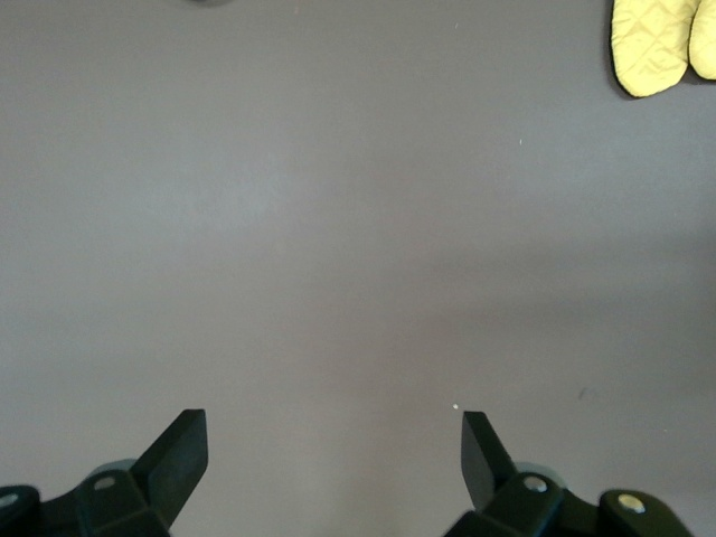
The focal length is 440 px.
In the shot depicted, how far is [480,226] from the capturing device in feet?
2.022

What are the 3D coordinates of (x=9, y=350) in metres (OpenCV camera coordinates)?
(-0.541, 0.119, 0.660)

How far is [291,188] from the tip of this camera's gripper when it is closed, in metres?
0.496

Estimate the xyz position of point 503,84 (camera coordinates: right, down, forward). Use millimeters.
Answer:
(196, -259, 591)

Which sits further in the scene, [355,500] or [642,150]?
[355,500]

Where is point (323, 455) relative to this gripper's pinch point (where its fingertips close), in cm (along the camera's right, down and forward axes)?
(-4.8, 21.9, 50.2)

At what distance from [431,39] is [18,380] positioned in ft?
2.613

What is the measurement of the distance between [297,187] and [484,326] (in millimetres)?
338

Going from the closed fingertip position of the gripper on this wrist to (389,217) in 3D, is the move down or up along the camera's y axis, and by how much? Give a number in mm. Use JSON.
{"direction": "up", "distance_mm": 141}

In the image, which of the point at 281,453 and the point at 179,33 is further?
the point at 281,453

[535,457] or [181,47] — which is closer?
[181,47]

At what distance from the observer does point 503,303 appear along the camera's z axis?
629 millimetres

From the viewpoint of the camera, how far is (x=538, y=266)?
0.621 m

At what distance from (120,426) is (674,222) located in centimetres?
87.8

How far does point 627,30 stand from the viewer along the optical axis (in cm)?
56.4

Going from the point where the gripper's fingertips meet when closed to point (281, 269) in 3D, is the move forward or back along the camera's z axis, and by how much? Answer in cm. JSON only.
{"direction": "forward", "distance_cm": 46.7}

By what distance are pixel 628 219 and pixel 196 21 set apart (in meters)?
0.664

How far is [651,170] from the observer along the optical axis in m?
0.599

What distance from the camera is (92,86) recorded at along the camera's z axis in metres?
0.608

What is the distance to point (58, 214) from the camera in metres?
0.632

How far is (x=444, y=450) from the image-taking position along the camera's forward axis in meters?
0.659

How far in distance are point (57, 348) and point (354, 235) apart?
1.595 feet

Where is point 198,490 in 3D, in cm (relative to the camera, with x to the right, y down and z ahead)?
(-25.8, 34.4, 68.0)

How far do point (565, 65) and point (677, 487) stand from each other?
0.647 metres

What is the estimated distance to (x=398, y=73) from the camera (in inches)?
23.38
